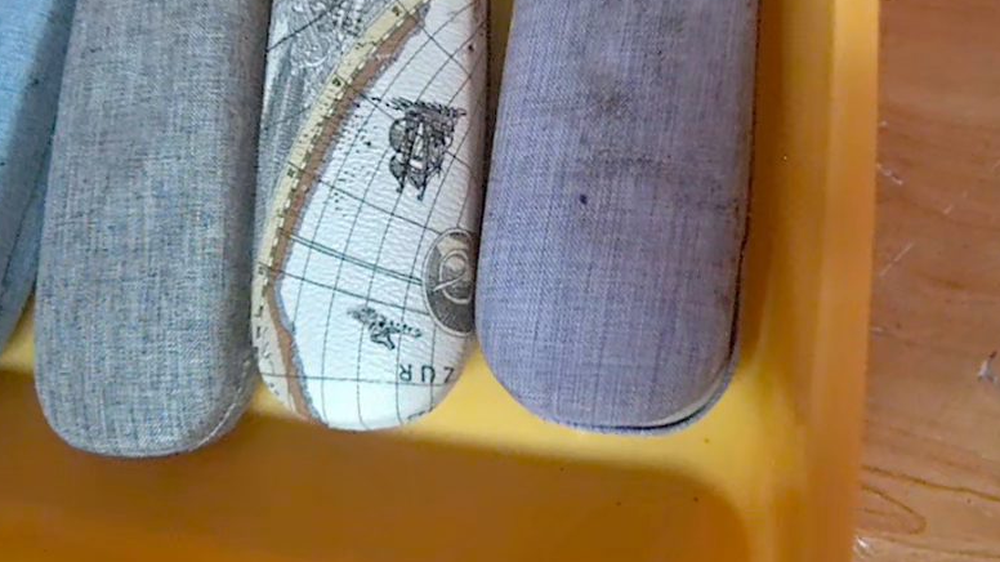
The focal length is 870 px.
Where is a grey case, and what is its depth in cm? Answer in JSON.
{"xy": [616, 204], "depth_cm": 19.7}
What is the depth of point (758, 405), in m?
0.196
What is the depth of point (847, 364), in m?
0.146
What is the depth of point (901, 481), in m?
0.204
